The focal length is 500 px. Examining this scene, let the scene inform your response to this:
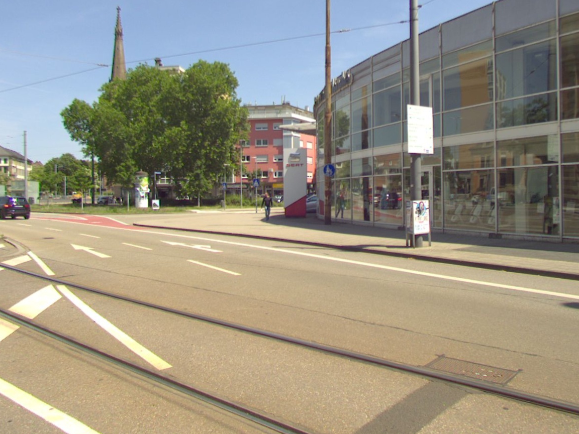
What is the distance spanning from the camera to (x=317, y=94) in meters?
28.5

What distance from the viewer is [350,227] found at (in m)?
21.2

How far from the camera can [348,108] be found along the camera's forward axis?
27269 mm

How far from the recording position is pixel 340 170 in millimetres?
28391

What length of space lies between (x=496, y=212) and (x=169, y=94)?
51.5 meters

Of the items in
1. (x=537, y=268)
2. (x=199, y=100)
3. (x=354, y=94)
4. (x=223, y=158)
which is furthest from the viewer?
(x=199, y=100)

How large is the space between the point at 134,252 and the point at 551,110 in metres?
13.8

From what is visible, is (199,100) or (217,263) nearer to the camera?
(217,263)

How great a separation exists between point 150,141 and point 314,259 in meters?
54.7

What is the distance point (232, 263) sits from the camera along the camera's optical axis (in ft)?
36.3

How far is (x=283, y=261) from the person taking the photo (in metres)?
11.4

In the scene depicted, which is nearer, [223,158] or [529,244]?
[529,244]

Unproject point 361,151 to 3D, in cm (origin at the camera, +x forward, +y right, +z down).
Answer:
(2210, 320, -281)

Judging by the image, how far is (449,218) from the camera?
1851 centimetres

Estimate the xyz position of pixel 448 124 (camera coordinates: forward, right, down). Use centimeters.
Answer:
(1691, 543, -308)

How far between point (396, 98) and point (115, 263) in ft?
53.1

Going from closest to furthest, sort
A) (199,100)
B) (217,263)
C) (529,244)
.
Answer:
(217,263) < (529,244) < (199,100)

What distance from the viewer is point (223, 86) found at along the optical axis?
211 feet

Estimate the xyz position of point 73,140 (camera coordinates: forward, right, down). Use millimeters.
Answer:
(77598, -33510, -11523)

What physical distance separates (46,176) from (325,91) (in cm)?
5146

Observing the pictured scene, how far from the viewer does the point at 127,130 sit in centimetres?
6429

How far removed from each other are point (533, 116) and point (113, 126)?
60.0 meters

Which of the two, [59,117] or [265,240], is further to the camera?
[59,117]
